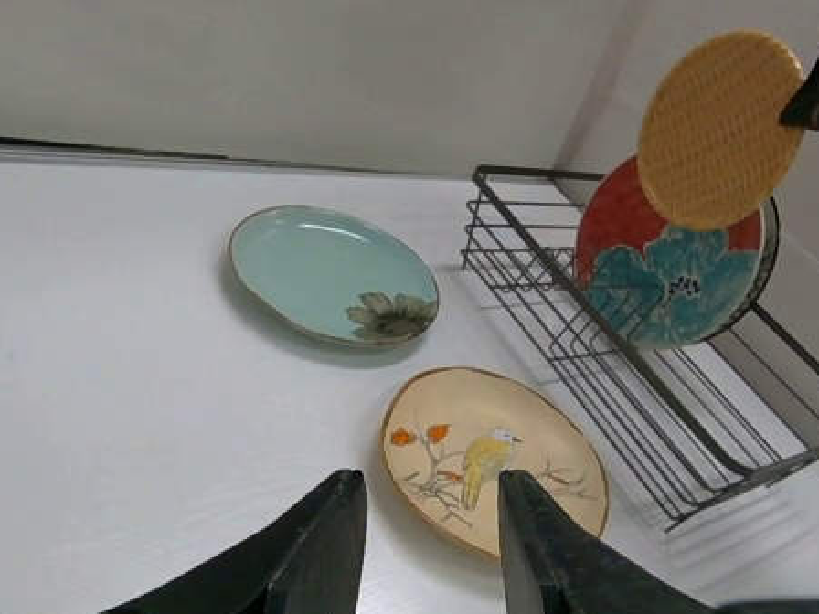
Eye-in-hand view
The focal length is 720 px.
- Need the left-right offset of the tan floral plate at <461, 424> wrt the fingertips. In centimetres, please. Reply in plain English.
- Estimate: 1 centimeter right.
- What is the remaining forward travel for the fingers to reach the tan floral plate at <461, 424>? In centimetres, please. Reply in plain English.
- Still 28 centimeters.
